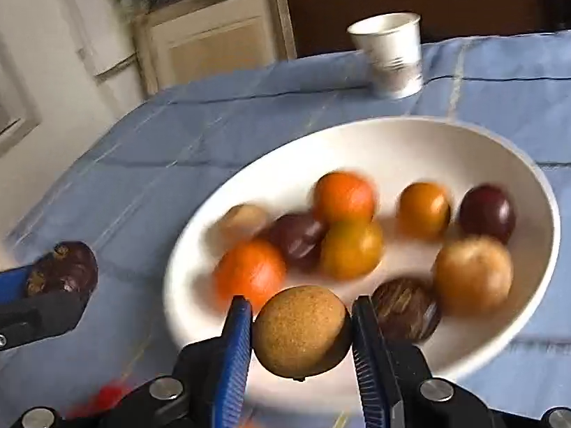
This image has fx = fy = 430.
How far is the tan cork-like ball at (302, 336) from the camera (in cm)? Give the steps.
Physical size ≈ 2.6 cm
Opposite edges: (285, 290), (317, 376)
Size in pixels = √((317 - 285)² + (376 - 290)²) = 92 px
Distance from the camera = focal length × physical size / size in pixels = 430 × 2.6 / 92 = 12.2 cm
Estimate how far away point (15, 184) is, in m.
1.21
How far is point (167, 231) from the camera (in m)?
0.39
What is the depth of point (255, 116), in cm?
54.1
